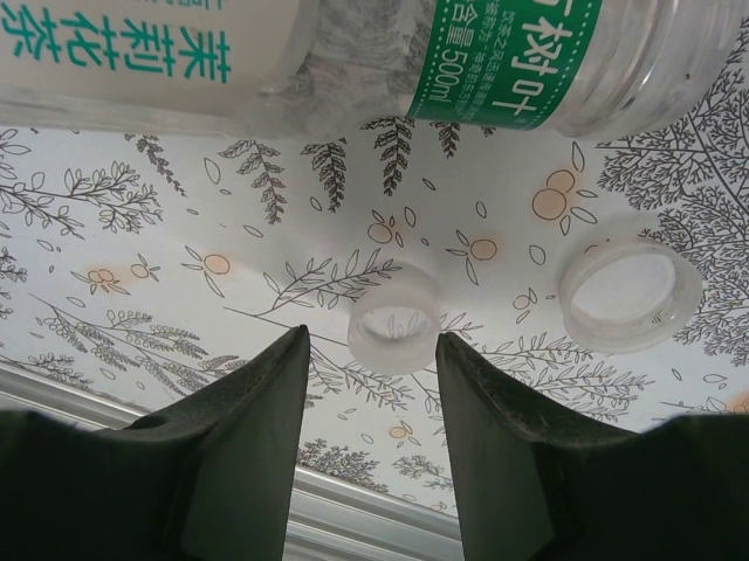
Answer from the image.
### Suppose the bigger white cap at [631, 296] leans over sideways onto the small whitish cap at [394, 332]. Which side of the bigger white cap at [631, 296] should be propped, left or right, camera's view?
left

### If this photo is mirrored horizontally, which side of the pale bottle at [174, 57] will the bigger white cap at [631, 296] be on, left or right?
left

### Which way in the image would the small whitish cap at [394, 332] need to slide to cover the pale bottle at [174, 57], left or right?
left

